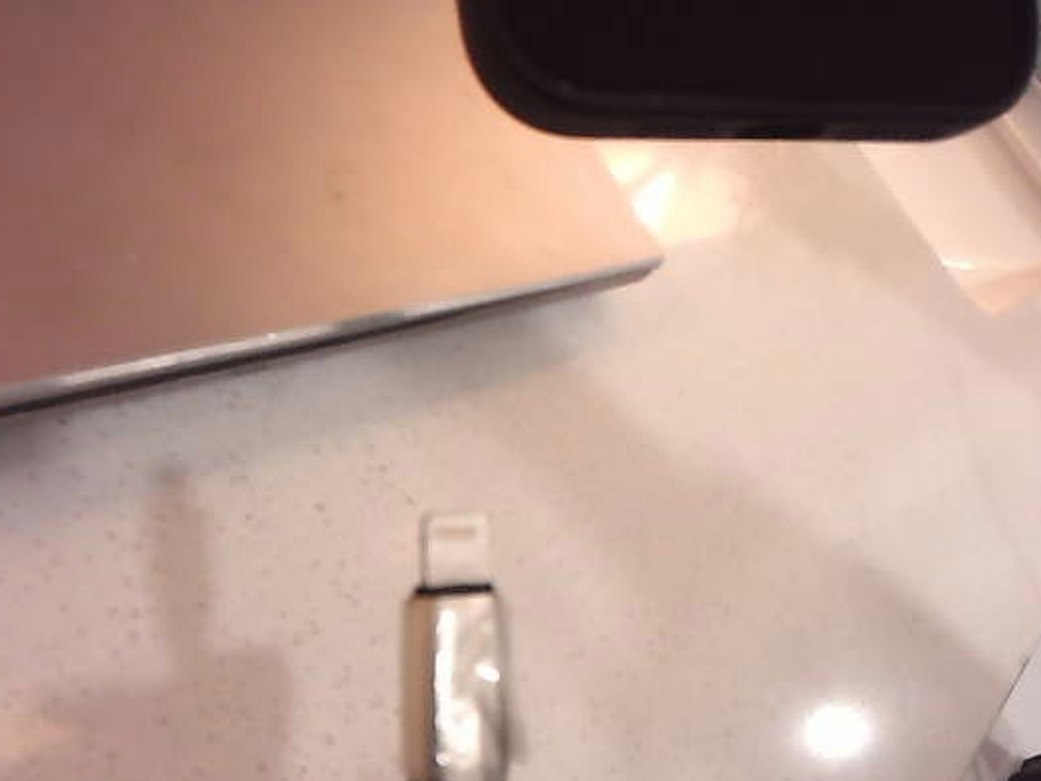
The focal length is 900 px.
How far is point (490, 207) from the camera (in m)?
0.262
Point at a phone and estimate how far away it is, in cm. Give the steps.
Position in the image: (746, 60)
Edges: (474, 71), (1032, 71)
Span in the image = 1032 - 474 = 558 px
Real span ≈ 7.4 cm
Distance = focal length · real span / span in the image = 900 · 7.4 / 558 = 11.9 cm
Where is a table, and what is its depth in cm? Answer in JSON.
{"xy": [746, 498], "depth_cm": 30.8}
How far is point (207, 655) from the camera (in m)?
0.174
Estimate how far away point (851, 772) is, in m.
0.272
